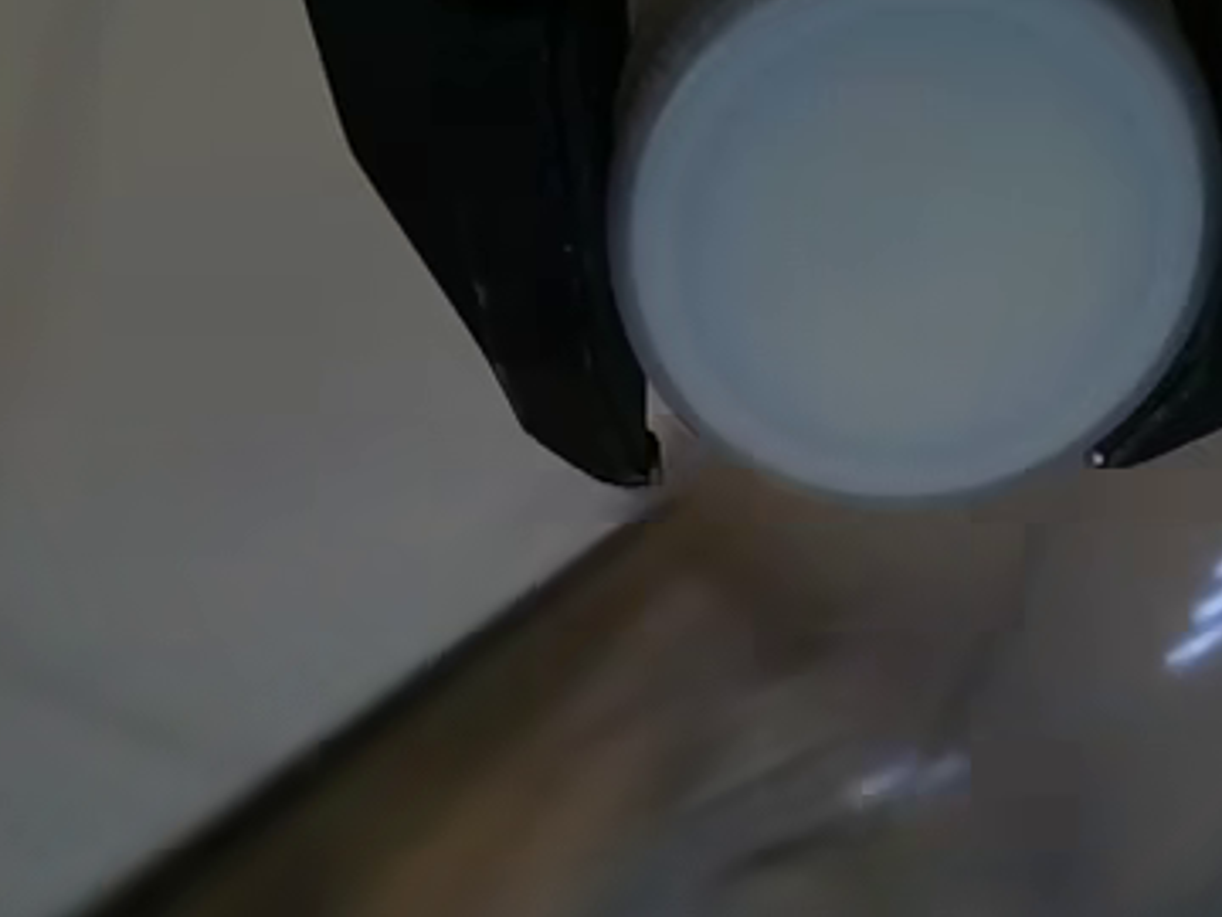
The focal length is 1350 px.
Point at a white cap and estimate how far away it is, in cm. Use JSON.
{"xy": [914, 222], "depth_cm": 7.6}
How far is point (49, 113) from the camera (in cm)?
77.7
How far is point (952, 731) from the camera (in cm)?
79.0
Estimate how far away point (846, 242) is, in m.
0.077
